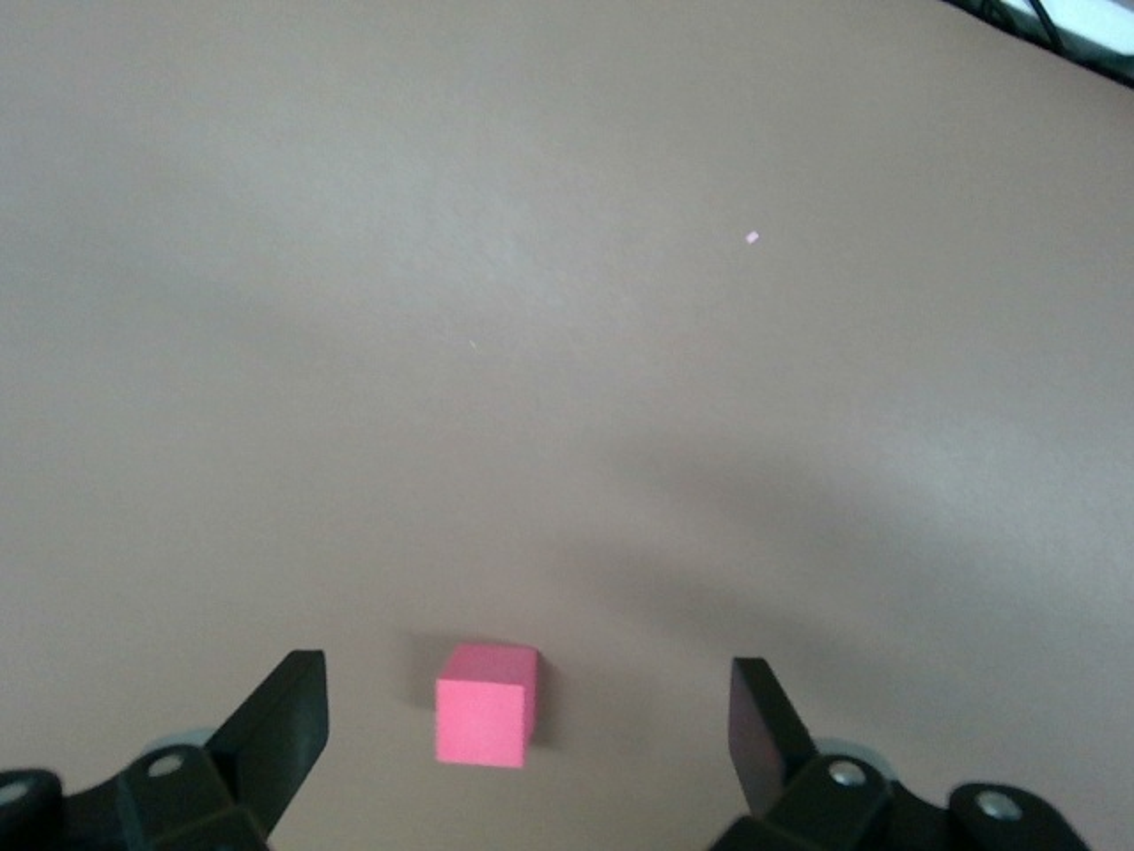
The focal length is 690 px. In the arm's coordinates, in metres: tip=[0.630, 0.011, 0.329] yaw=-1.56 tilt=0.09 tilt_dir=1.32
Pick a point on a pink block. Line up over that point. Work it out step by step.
Pink block: at (484, 701)
Going straight down, the gripper lands at: (599, 488)
Error right in the picture ≈ -0.077 m
Error up in the picture ≈ -0.134 m
Picture right, in the arm's axes = (cos(yaw), sin(yaw)) = (cos(-1.56), sin(-1.56)) = (0.011, -1.000)
Picture up, in the arm's axes = (-sin(yaw), cos(yaw)) = (1.000, 0.011)
Move = error right × picture right + error up × picture up = -0.077 × (0.011, -1.000) + (-0.134) × (1.000, 0.011) = (-0.135, 0.076) m
New position = tip + move = (0.630, 0.011) + (-0.135, 0.076) = (0.495, 0.087) m
Distance to move = √((-0.135)² + 0.076²) = 0.155 m
Already lined up (within 0.02 m)? 0.155 ≥ 0.02, so no
